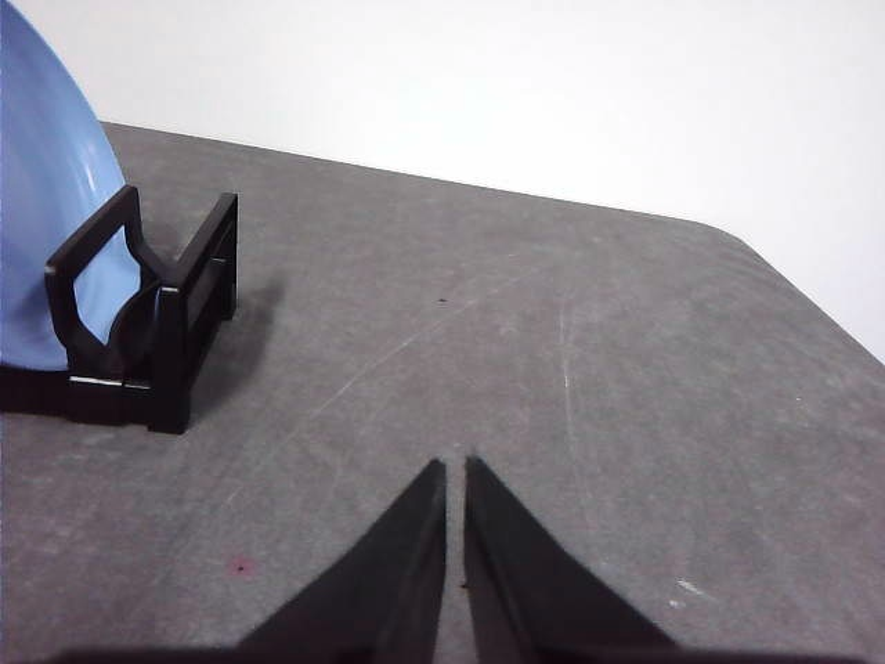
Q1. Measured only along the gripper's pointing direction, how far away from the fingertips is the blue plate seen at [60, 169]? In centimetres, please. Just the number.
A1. 26

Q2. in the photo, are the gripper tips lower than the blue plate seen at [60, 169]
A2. yes

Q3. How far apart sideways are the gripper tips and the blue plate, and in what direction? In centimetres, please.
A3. 22 left

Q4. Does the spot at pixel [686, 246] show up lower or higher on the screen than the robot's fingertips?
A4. higher

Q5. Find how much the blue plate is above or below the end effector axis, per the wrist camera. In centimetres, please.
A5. 3 up

